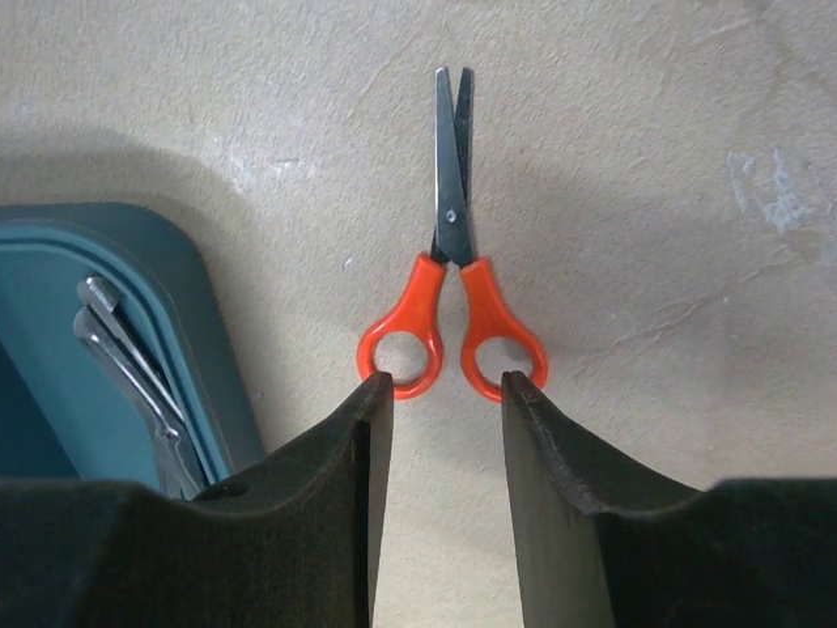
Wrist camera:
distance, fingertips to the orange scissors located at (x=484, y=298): 0.024m
